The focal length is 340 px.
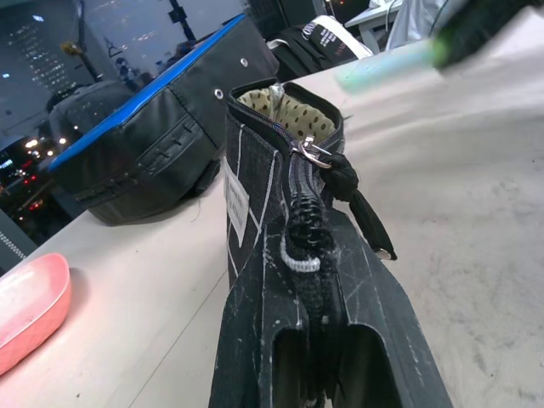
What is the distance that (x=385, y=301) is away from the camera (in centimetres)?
6.0

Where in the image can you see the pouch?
(280, 212)

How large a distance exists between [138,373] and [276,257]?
0.207 metres

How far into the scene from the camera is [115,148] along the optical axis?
361mm

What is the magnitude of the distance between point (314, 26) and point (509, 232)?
0.779 m

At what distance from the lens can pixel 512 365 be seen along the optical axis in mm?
130

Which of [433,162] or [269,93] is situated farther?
[433,162]

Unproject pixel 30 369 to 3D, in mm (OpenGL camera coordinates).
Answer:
(-209, -141, -287)

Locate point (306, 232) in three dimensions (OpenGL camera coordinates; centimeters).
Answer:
(0.7, -0.5, -7.0)

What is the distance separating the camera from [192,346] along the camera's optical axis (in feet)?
0.733

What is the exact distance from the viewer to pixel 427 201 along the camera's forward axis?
9.04 inches

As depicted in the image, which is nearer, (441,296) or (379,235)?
(379,235)

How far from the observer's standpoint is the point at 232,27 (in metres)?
0.518

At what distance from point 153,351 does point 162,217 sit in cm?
22.4

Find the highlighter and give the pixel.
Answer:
(382, 70)

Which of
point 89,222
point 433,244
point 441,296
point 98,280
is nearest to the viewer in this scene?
point 441,296

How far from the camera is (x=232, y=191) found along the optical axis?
0.563ft

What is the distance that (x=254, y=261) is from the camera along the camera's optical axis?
0.070 m

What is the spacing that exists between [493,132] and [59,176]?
1.544ft
